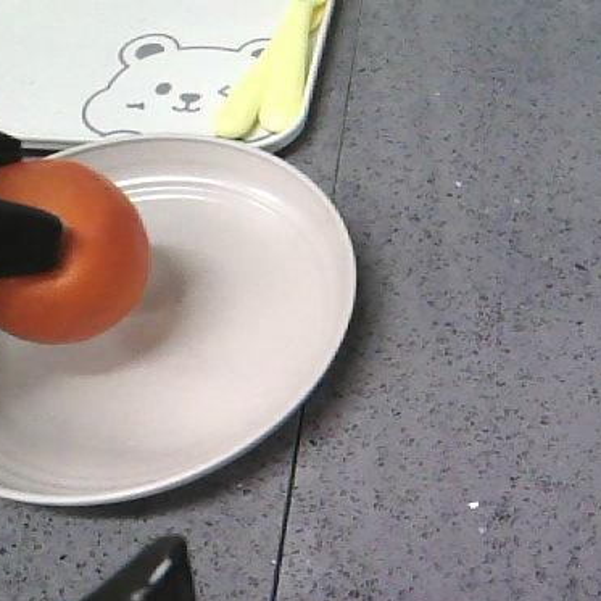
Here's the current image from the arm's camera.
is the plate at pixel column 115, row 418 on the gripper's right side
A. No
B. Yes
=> A. No
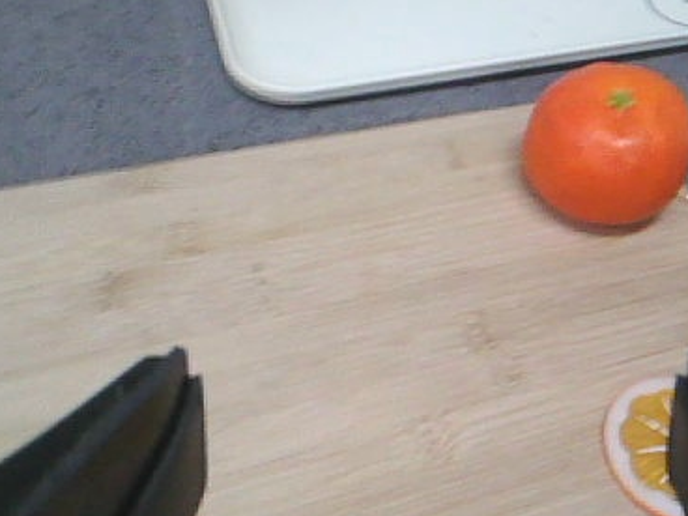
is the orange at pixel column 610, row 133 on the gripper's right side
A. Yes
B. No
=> A. Yes
